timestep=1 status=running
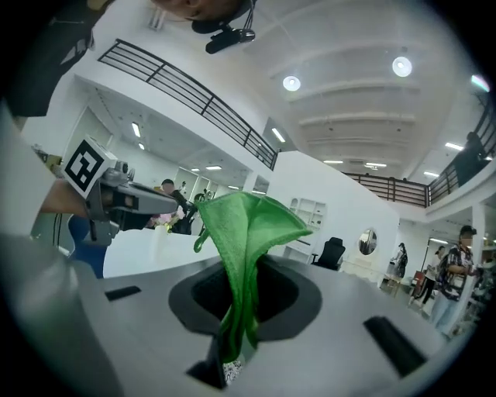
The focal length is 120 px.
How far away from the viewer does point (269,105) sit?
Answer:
The range from the camera to point (269,105) is 3.61m.
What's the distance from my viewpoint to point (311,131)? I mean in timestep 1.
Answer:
The estimated depth of point (311,131) from the camera is 5.01m.
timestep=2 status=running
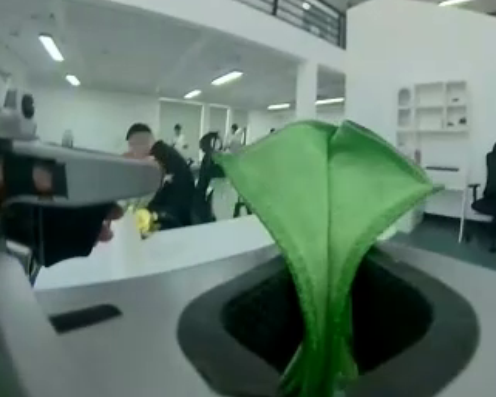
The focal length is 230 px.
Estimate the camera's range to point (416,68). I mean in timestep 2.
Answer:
The z-distance from the camera to point (416,68) is 2.14m.
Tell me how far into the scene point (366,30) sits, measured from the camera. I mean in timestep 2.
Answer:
The camera is separated from point (366,30) by 2.64m.
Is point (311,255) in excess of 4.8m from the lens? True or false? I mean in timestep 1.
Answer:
false
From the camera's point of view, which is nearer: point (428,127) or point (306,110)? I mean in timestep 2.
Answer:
Between point (306,110) and point (428,127), the nearer to the camera turns out to be point (428,127).
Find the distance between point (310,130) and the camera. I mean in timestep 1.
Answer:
Along the camera's viewing axis, point (310,130) is 5.02m out.
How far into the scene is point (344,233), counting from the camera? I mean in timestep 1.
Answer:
Looking through the camera, point (344,233) is about 2.17m away.
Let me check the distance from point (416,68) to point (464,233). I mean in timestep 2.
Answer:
Point (464,233) lies at a distance from point (416,68) of about 2.23m.
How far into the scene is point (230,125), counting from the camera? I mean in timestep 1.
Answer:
Along the camera's viewing axis, point (230,125) is 3.01m out.
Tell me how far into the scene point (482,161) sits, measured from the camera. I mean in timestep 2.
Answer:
The distance from the camera to point (482,161) is 1.74m.
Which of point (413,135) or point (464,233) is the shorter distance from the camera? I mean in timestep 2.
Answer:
Of point (413,135) and point (464,233), the shallower in depth is point (464,233).
